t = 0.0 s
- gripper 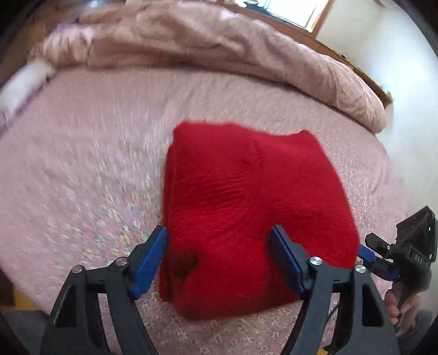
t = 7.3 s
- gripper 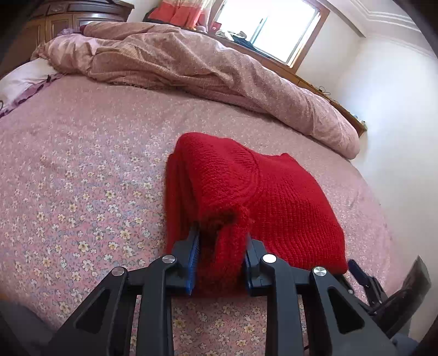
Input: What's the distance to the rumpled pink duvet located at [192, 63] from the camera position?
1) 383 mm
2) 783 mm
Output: 1)
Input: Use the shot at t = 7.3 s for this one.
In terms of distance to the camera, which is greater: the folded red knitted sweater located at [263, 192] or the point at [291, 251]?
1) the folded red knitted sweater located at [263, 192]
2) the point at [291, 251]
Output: 1)
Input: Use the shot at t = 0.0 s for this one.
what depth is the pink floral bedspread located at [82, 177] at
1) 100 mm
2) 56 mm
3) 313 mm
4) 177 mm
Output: 4)
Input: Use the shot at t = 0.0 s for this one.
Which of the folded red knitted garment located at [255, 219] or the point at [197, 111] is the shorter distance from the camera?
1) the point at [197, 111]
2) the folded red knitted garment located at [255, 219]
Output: 2)
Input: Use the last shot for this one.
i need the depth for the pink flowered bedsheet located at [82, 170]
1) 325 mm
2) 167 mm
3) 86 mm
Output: 2)
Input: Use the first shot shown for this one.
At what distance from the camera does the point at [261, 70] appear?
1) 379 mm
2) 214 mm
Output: 1)
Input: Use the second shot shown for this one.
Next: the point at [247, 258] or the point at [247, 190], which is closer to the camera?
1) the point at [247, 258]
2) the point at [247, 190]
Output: 1)
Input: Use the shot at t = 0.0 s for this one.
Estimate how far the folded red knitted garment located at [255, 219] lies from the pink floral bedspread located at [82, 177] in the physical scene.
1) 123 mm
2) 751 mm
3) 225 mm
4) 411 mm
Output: 3)
